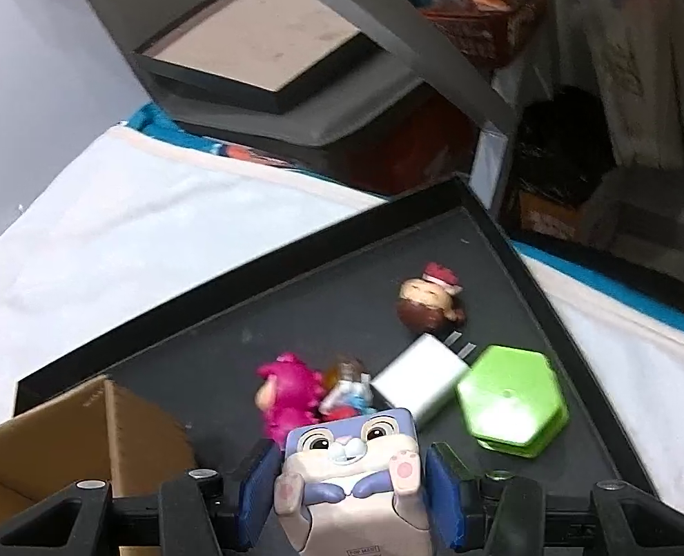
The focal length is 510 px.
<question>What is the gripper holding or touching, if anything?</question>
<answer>A white and purple bunny-faced block</answer>
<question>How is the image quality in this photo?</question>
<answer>Slightly soft and grainy, but adequately lit</answer>
<question>Check which of the surface at <602, 529> and the tray at <216, 342> is farther from the camera. Tell me briefly.</question>
<answer>The tray at <216, 342> is deeper.</answer>
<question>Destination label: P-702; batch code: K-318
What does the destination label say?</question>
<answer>The destination label says P-702.</answer>
<question>How far off is the bunny cube at <355, 492> from the spot at <316, 116>? Tell me briefly.</question>
<answer>About 0.549 m apart.</answer>
<question>How far away does the spot at <316, 116> sit from the point where this was shot? Tell me briefly.</question>
<answer>Around 0.605 m.</answer>
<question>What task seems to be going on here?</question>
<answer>The gripper seems to be moving small items between a black tray and a cardboard box.</answer>
<question>How far does the camera sit from the white block at <417, 387>? Tell me briefly.</question>
<answer>0.295 m, roughly.</answer>
